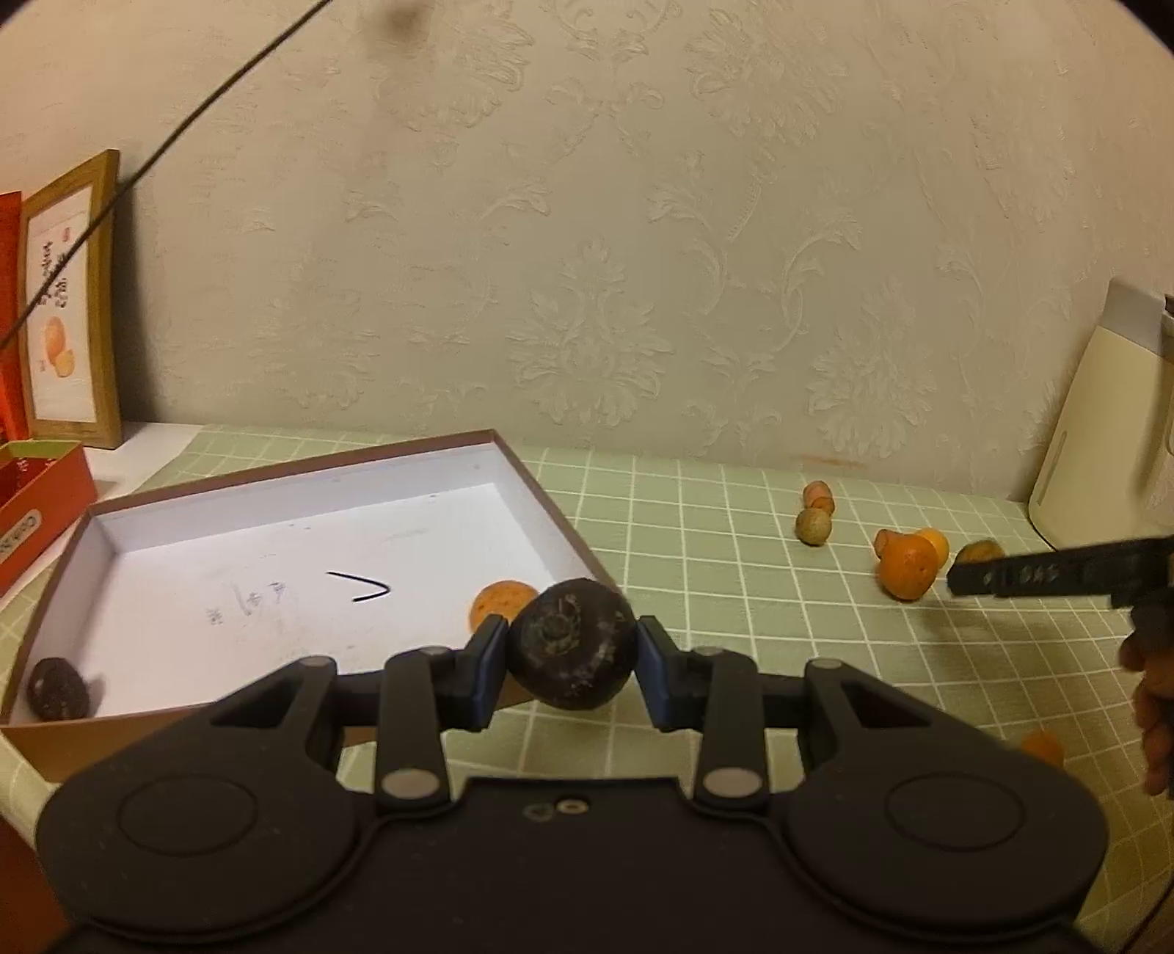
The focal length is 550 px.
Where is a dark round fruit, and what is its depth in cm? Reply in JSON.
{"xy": [572, 643], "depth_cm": 13.0}
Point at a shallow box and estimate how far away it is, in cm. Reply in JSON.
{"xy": [177, 594], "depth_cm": 28.3}
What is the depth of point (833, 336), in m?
0.427
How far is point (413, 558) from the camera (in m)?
0.339
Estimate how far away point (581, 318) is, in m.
0.447
